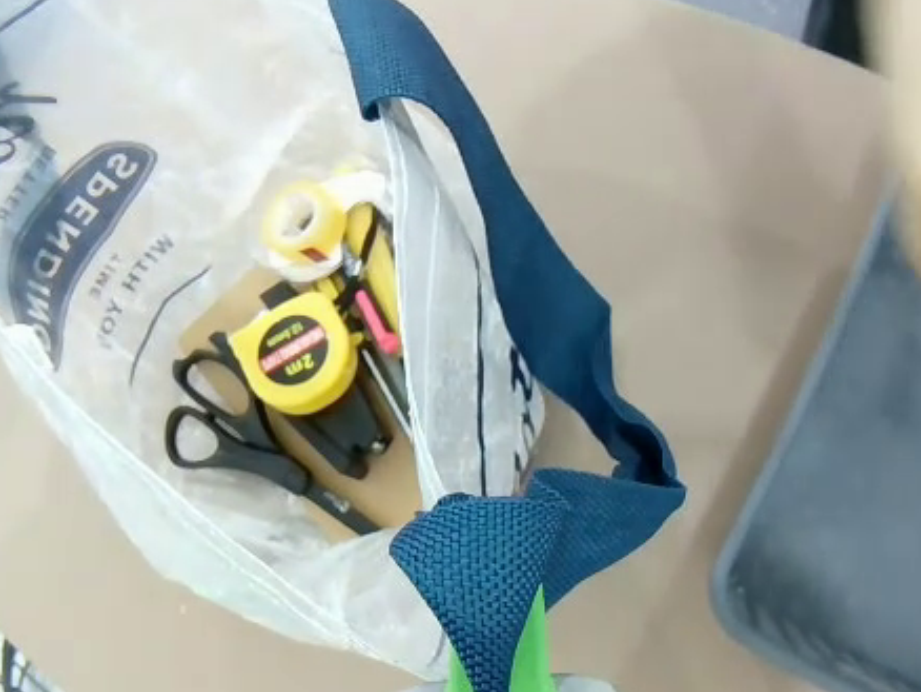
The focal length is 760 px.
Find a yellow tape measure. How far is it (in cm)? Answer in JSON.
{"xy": [297, 354], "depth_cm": 37.9}
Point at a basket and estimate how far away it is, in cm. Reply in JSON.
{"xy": [913, 552], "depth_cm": 36.2}
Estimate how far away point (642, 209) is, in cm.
42.3
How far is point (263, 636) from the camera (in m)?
0.450
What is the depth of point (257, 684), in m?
0.448
